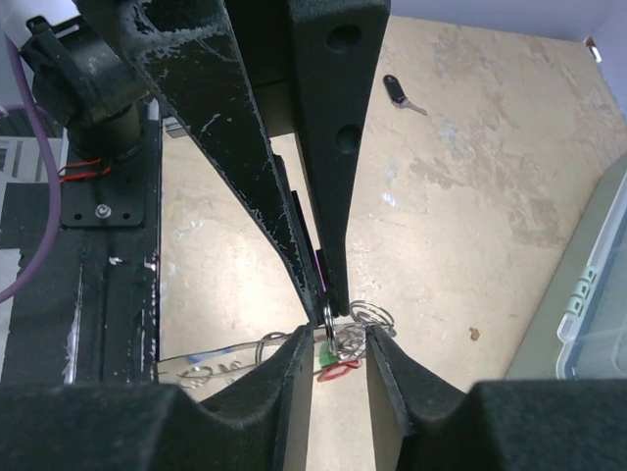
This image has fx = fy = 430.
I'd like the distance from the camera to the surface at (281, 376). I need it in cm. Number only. 9.9
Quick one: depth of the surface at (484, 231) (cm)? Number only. 50.6
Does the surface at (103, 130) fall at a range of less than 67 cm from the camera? Yes.
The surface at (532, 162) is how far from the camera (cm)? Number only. 57.5
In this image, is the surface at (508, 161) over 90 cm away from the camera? No.
